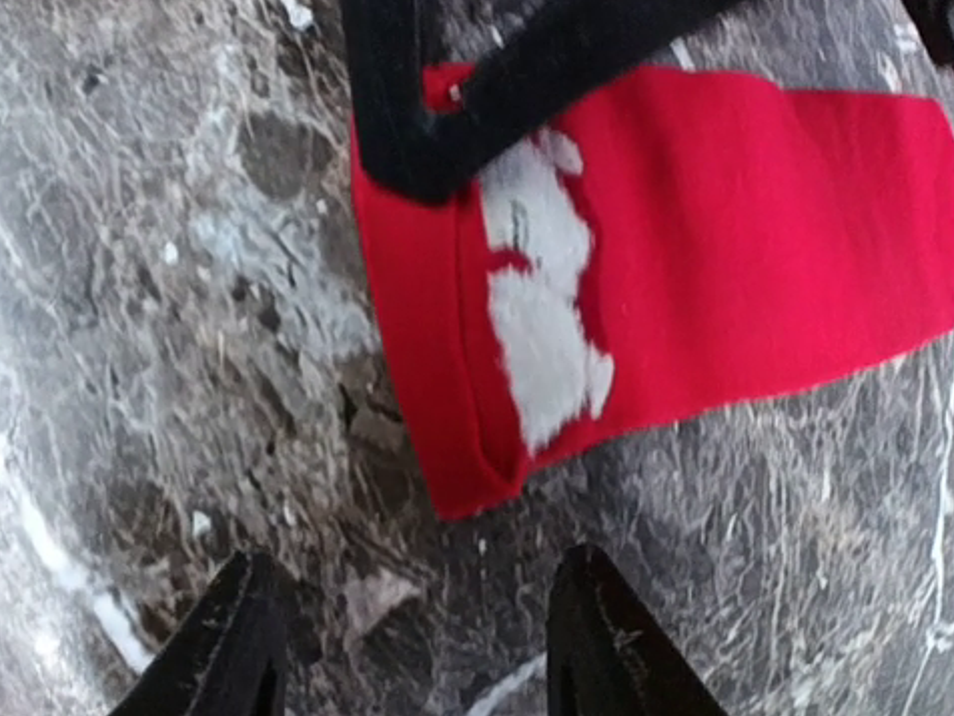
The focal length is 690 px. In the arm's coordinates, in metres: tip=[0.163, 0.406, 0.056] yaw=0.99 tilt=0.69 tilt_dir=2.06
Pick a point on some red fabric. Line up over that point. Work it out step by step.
Red fabric: at (776, 229)
Going straight down, the gripper lands at: (329, 502)
Gap right in the image ≈ 0.106 m
Gap up in the image ≈ 0.057 m
Image right, in the arm's axes = (cos(yaw), sin(yaw)) = (cos(0.99), sin(0.99)) = (0.549, 0.836)
Image up, in the arm's axes = (-sin(yaw), cos(yaw)) = (-0.836, 0.549)
Move = gap right * image right + gap up * image up = 0.106 * (0.549, 0.836) + 0.057 * (-0.836, 0.549) = (0.011, 0.120) m
Target = tip + move = (0.163, 0.406) + (0.011, 0.120) = (0.174, 0.526) m
Distance to move = sqrt(0.011^2 + 0.120^2) = 0.121 m
Lined up to begin with (within 0.02 m)? 0.121 >= 0.02, so no
